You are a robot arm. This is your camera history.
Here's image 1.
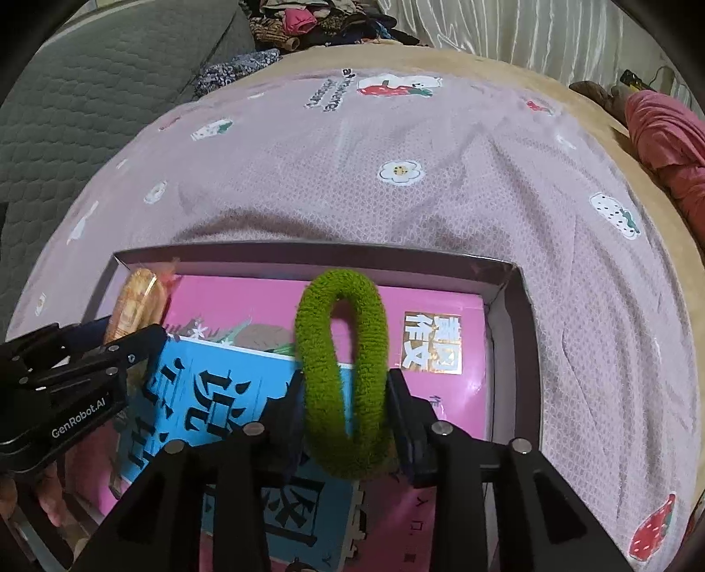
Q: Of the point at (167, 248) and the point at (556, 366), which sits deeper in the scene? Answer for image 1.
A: The point at (167, 248) is further.
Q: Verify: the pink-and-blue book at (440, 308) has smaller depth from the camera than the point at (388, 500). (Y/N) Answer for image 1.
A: N
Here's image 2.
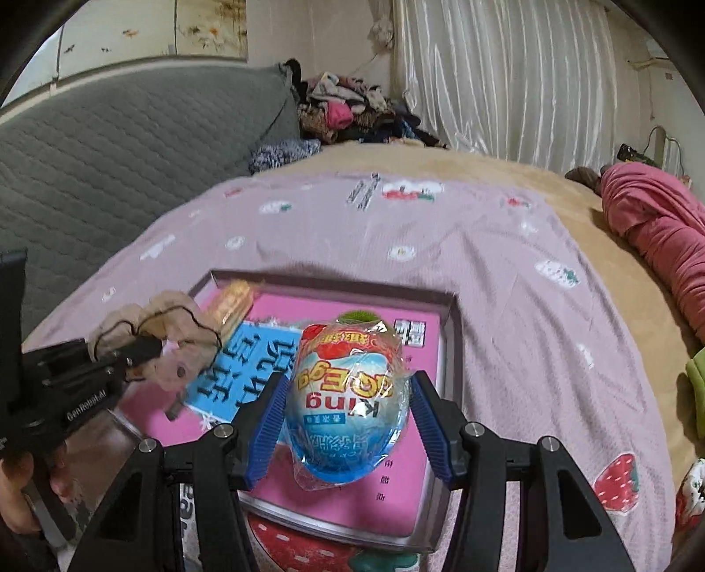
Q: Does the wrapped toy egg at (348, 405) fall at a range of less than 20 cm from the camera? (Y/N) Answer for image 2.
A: Y
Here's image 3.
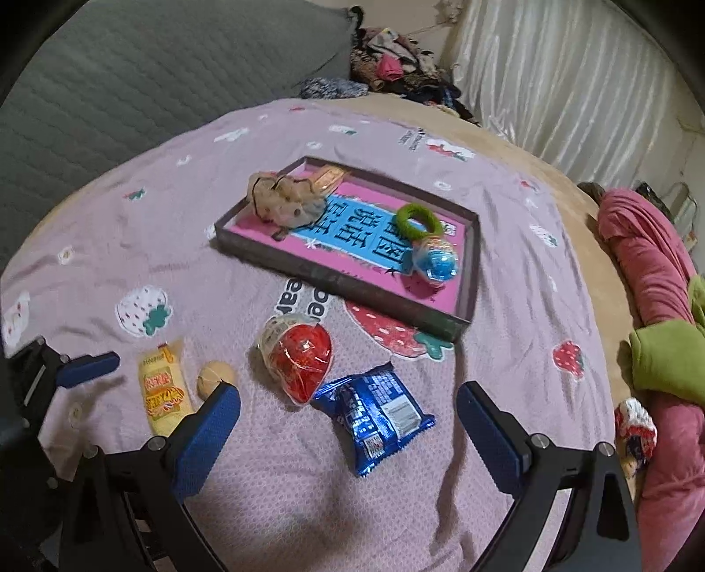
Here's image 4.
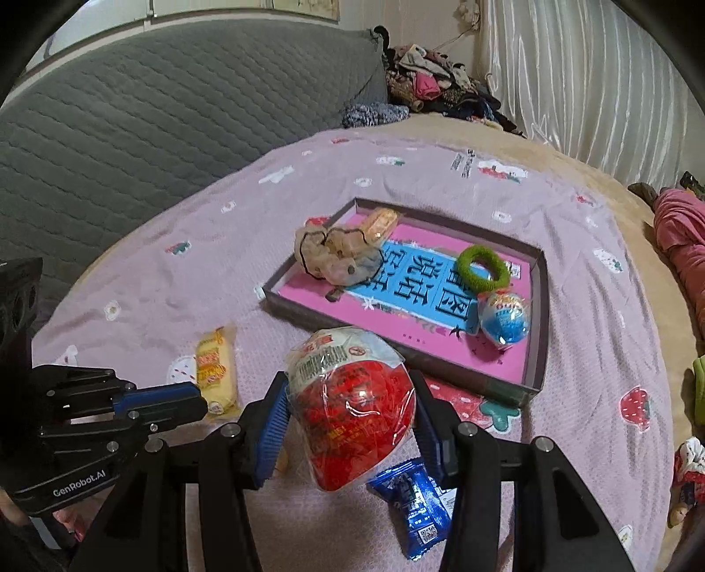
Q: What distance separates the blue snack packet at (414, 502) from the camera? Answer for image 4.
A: The camera is 14.1 cm from the blue snack packet at (414, 502).
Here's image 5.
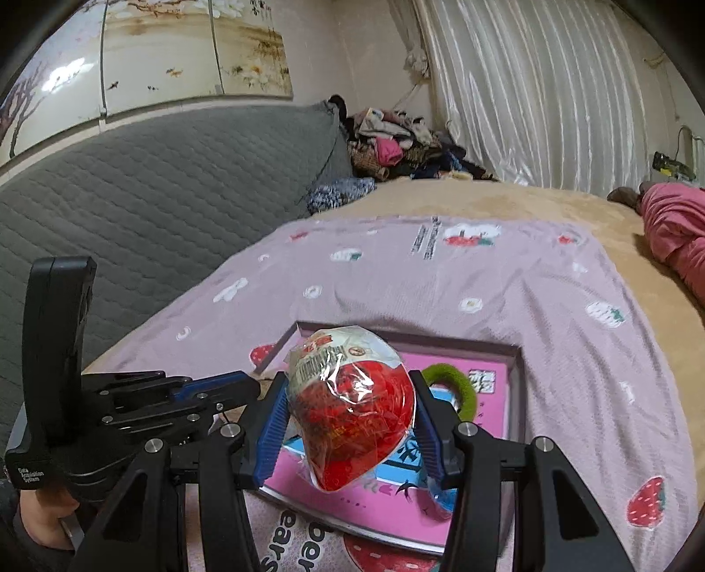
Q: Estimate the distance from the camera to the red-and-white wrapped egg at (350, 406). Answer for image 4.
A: 8.8 cm or so.
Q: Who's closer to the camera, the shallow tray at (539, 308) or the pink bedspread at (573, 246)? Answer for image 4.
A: The shallow tray is in front.
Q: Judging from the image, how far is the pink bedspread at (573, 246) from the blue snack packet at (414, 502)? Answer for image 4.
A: Best guess: 46.2 cm.
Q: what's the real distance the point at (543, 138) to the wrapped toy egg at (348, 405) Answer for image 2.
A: 268.5 cm
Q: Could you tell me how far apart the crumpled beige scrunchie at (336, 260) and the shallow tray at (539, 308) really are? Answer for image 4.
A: That's roughly 24.8 cm.
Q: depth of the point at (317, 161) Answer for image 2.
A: Estimated at 96.3 cm.
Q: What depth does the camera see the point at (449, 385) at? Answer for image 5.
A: 27.2 cm or so.
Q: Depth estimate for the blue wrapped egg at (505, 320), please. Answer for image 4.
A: I'd estimate 21.7 cm.
